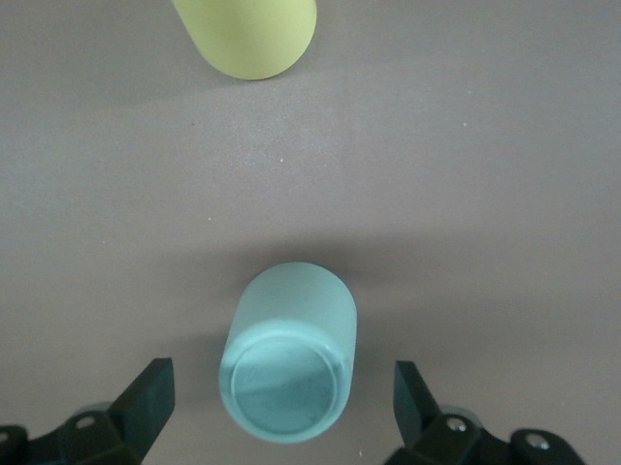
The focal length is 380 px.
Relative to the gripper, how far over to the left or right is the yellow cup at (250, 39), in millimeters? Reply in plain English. To line the gripper up with the yellow cup at (250, 39), it needs to move 18 mm to the left.
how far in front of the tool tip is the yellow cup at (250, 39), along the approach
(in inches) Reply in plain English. The yellow cup at (250, 39) lies ahead of the gripper tips, along the gripper axis, by 1.2 in.
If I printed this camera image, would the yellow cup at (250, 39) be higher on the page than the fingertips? Yes.
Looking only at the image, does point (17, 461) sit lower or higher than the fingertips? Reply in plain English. In the image, point (17, 461) appears lower than the fingertips.
